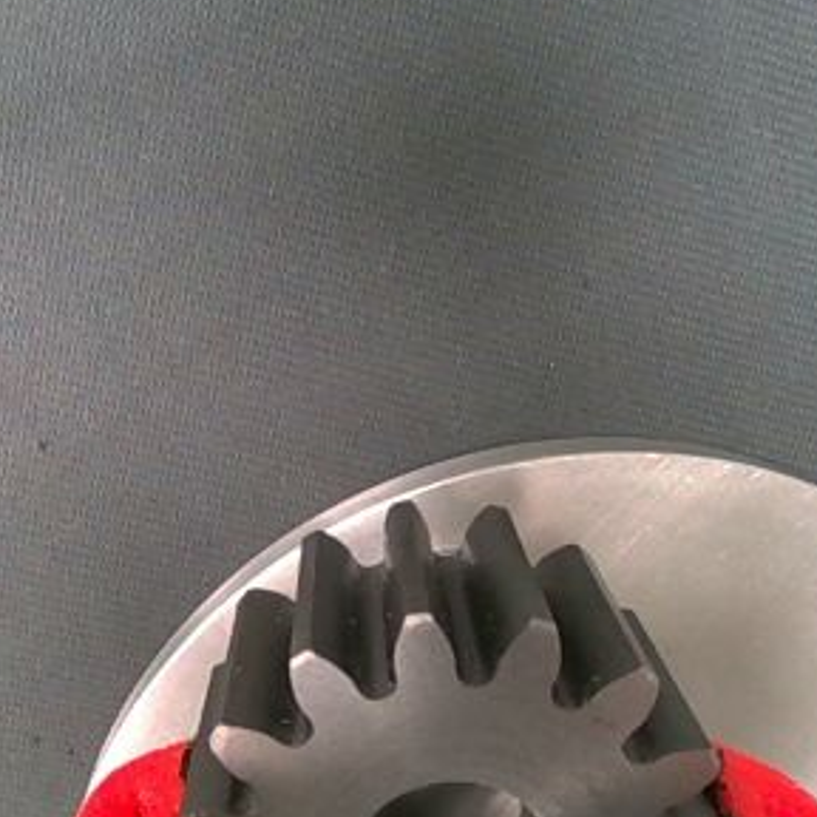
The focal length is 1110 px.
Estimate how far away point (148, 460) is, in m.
0.136
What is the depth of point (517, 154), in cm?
12.8
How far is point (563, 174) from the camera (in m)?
0.129
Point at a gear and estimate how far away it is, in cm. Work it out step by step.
Location: (449, 770)
Edge pixels: (186, 814), (713, 756)
Size in the image = √((713 - 186)² + (814 - 756)²) = 530 px
Real size ≈ 3.9 cm
Depth = focal length × real size / size in the image = 1110 × 3.9 / 530 = 8.2 cm
